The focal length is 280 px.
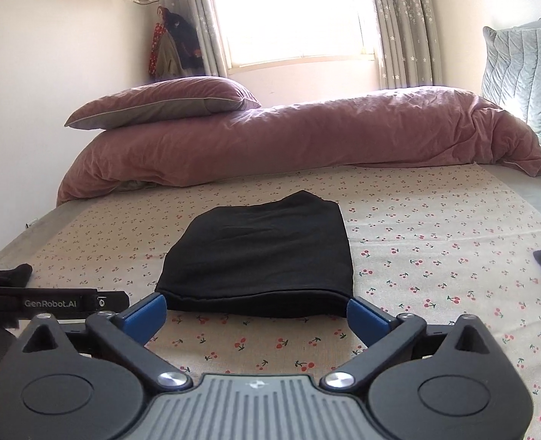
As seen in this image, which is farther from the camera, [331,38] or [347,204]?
[331,38]

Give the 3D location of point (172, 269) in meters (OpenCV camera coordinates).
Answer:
(-0.123, 0.062, 0.338)

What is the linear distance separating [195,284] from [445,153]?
0.744 metres

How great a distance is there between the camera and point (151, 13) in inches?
80.81

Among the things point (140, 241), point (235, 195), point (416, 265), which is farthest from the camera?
point (235, 195)

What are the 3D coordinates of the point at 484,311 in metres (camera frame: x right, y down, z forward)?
(0.248, 0.101, 0.244)

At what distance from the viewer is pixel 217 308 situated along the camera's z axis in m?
0.294

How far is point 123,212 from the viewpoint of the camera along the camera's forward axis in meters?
0.663

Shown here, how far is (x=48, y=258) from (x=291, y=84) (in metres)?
2.384

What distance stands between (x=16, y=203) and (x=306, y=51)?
252.6 cm

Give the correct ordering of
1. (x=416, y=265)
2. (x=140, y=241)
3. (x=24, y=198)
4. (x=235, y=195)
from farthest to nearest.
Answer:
(x=24, y=198) → (x=235, y=195) → (x=140, y=241) → (x=416, y=265)

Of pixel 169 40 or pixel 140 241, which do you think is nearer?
pixel 140 241

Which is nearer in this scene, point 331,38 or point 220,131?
point 220,131

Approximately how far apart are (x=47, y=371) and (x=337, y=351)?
25.2 cm

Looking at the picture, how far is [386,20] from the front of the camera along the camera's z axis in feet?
5.904

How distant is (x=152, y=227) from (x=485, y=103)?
1.063 m

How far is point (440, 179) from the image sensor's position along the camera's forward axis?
0.618 m

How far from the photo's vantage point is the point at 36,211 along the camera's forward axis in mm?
1185

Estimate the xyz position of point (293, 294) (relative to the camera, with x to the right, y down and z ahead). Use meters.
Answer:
(0.023, 0.073, 0.273)

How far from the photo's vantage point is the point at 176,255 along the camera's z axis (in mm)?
364

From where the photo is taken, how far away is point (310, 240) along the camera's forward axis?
389mm

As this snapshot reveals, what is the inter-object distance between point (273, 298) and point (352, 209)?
302 millimetres

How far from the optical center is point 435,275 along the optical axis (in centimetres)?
31.7
